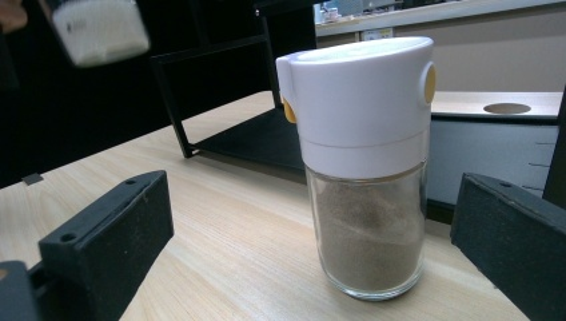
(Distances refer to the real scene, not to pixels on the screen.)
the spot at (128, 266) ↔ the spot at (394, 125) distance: 10.8 centimetres
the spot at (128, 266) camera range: 7.1 centimetres
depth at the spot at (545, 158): 26.7 centimetres
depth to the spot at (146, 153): 48.3 centimetres
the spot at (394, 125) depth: 12.2 centimetres
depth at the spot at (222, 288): 19.7 centimetres
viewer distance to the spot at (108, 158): 49.1 centimetres
